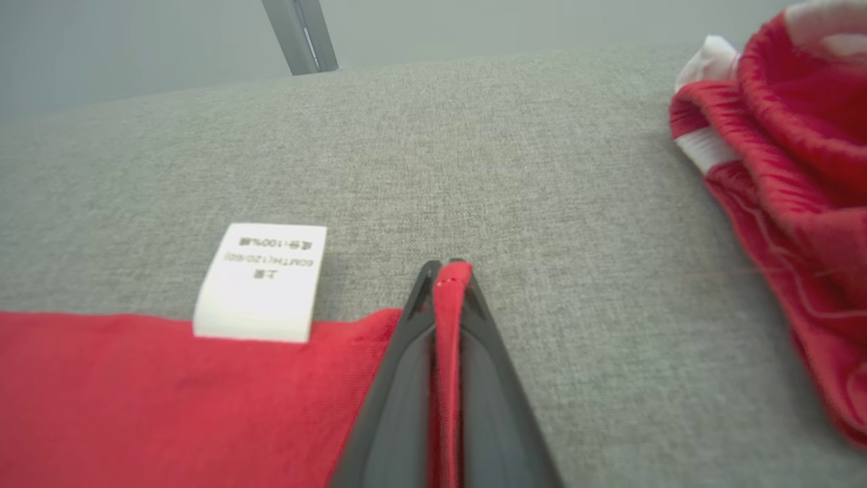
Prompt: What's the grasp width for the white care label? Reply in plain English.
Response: The breadth of the white care label is about 2.9 cm.

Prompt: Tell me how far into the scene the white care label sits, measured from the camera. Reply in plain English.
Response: From the lens, the white care label is about 8.5 cm away.

